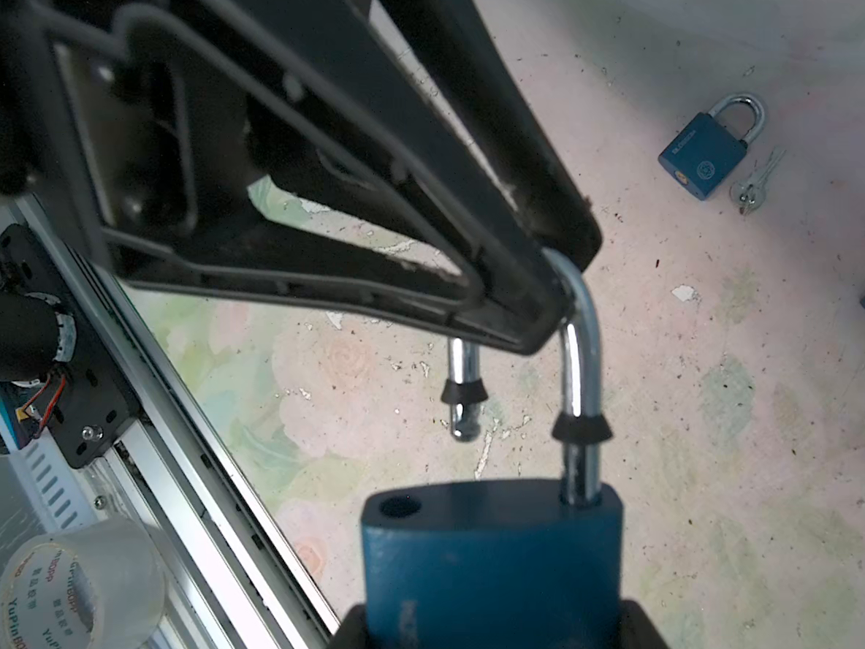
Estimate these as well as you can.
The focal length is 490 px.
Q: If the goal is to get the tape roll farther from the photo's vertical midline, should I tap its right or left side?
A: Right
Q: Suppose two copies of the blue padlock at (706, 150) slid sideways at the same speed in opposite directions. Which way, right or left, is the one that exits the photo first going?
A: Right
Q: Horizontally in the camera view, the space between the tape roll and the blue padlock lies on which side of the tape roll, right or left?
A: Right
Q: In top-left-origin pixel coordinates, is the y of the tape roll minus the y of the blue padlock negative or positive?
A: Positive
